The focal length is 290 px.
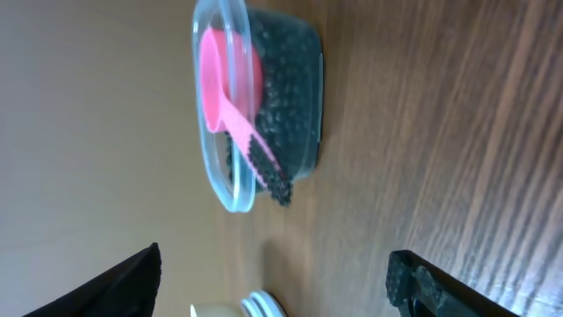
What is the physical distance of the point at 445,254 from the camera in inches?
5.53

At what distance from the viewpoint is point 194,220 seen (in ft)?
2.060

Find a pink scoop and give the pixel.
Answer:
(223, 79)

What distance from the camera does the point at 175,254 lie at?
0.631m

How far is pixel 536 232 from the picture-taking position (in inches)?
4.15

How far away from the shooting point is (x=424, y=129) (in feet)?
0.467

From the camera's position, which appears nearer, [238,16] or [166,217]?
[238,16]

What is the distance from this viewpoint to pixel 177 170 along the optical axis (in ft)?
1.905

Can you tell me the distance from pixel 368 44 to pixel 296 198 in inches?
6.30

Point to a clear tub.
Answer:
(223, 190)

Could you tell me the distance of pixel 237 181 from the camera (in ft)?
0.625

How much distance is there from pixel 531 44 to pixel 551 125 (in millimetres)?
29

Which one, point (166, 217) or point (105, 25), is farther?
point (166, 217)

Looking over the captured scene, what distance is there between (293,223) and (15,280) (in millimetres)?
551

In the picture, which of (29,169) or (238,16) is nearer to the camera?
(238,16)

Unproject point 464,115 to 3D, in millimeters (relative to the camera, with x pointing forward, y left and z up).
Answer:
(123, -81, 18)

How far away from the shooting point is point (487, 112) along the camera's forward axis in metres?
0.115

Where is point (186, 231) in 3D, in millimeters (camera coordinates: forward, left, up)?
(626, 204, -161)

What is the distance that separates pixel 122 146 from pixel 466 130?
0.544 m
